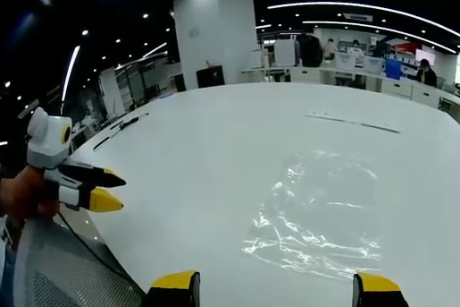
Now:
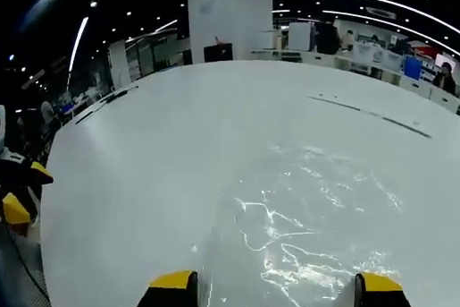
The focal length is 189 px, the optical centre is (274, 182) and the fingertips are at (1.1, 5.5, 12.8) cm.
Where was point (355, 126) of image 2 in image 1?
[339, 136]
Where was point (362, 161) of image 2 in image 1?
[347, 167]
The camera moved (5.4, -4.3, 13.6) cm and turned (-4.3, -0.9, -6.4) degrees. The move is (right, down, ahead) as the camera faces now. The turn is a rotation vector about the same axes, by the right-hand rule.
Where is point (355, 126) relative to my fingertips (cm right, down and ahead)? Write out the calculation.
In image 1: (339, 136)
Lens distortion: too large to triangulate
Depth by eye ≈ 30.3 cm
Right of the camera ≈ 14.2 cm
Down from the camera ≈ -9.9 cm
From the fingertips = (right, down, depth) - fingertips = (14.2, -9.9, 30.3) - (1.1, 5.5, 12.8) = (13.1, -15.4, 17.5) cm
Would closing now pinch that exact spot? no
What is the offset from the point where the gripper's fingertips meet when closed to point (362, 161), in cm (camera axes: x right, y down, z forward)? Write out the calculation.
In image 1: (347, 167)
Lens distortion: small
With the camera's turn undone = (347, 167) rotated by (4.3, 0.9, 6.4) degrees = (353, 161)
Shift in x = 353 - 362 = -9 px, too small to triangulate
Depth by eye ≈ 22.8 cm
Right of the camera ≈ 11.5 cm
Down from the camera ≈ -2.7 cm
From the fingertips = (right, down, depth) - fingertips = (11.5, -2.7, 22.8) - (1.1, 5.5, 12.8) = (10.4, -8.2, 10.0) cm
Would closing now pinch that exact spot? no
